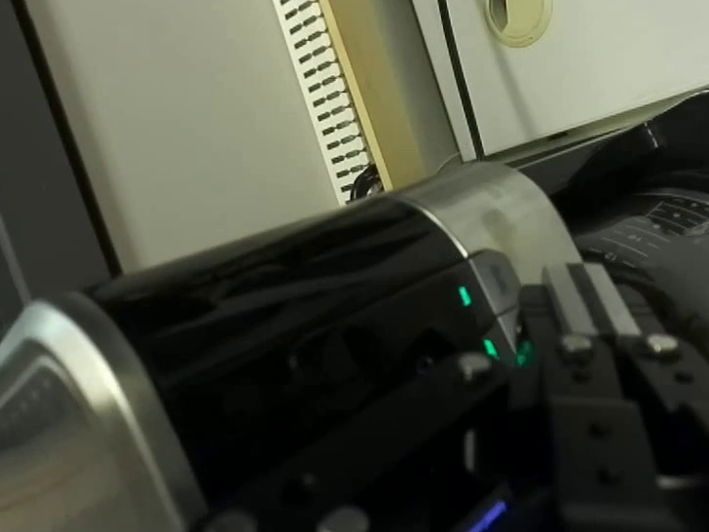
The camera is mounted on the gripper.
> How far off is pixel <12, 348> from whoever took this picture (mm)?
It's roughly 168 millimeters from the lens.
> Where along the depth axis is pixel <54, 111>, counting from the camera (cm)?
Maybe 51.4 centimeters.
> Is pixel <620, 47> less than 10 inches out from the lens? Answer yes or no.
no
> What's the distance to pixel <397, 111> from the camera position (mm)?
That's 624 millimeters.
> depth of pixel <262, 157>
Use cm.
I'd say 61.6 centimeters.
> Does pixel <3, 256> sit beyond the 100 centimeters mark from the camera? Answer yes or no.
no
